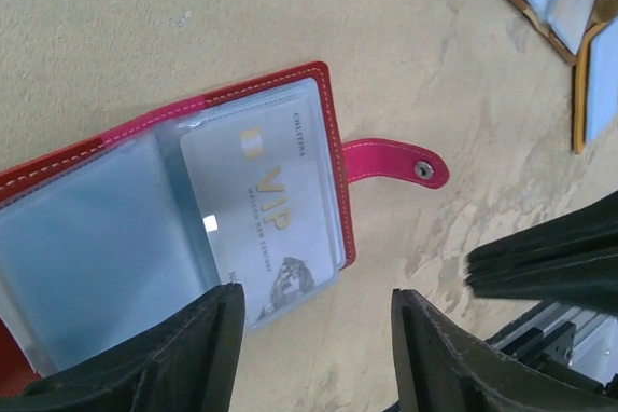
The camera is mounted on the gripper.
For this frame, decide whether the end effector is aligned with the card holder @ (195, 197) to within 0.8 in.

No

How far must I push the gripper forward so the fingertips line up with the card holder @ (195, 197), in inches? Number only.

1.4

